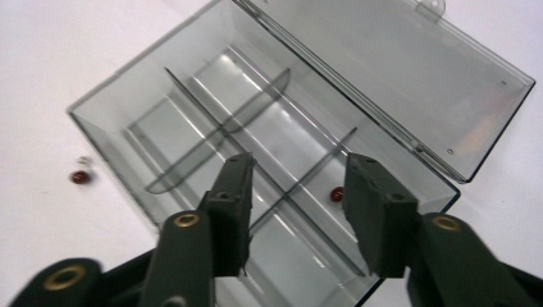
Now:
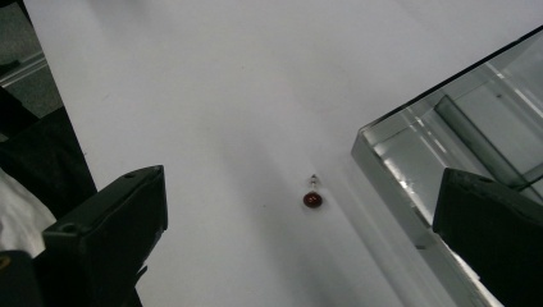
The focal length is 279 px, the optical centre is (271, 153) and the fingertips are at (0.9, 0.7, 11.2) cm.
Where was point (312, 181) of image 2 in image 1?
[80, 162]
